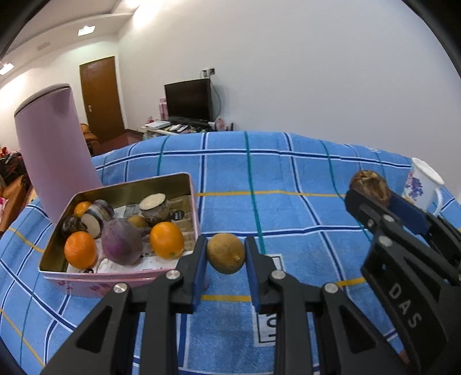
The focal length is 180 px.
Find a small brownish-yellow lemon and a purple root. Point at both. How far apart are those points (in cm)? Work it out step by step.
Small brownish-yellow lemon: pixel (225, 253), depth ≈ 10.5 cm
Purple root: pixel (122, 241), depth ≈ 14.8 cm
Offset in the image plane ≈ 10.1 cm
Depth offset = 14.8 − 10.5 = 4.3 cm
Straight-line distance = √(offset in the image plane² + depth offset²) = √(10.1² + 4.3²) = 11.0 cm
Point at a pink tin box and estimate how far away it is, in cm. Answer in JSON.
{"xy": [194, 202], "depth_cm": 18.9}
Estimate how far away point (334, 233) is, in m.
0.197
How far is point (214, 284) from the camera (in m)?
0.158
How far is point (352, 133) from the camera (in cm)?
94.1
